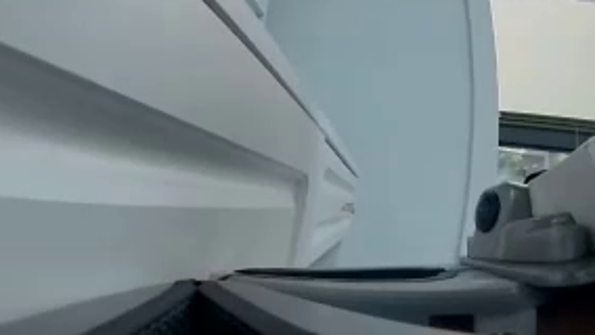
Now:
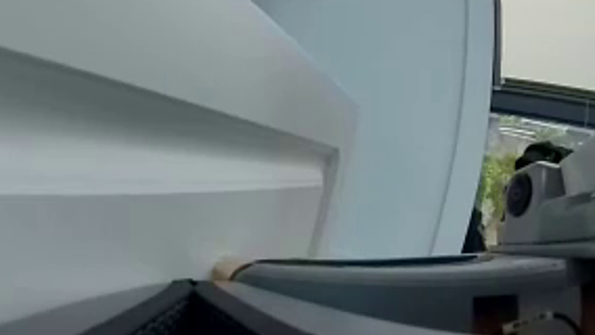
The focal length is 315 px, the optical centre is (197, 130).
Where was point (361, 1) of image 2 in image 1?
[367, 37]
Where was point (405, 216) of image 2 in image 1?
[423, 253]
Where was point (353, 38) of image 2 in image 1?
[361, 74]
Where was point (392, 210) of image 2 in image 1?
[410, 247]
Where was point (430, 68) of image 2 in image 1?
[439, 103]
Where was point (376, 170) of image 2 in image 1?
[392, 208]
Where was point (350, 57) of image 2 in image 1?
[360, 93]
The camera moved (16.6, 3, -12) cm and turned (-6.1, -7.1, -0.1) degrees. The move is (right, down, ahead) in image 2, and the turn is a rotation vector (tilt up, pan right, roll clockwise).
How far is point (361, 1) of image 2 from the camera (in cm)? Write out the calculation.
In image 1: (367, 37)
Lens distortion: too large to triangulate
Depth ≈ 115.4 cm
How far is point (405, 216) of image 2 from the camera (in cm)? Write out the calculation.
In image 1: (423, 253)
Lens distortion: too large to triangulate
Depth ≈ 99.0 cm
